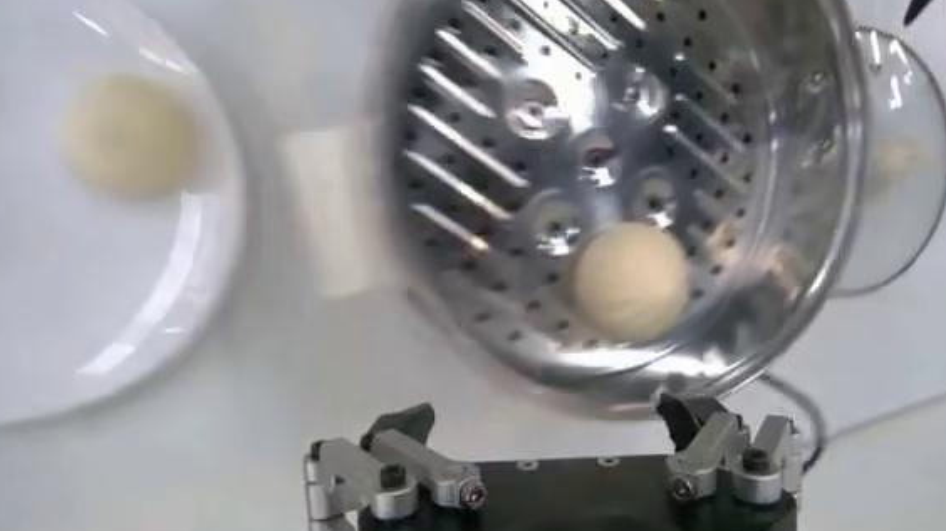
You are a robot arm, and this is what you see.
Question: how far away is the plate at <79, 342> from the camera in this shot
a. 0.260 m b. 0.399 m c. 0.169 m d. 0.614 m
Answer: b

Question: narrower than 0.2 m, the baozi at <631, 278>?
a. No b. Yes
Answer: b

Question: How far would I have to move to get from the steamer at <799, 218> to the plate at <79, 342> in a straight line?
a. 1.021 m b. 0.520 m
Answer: b

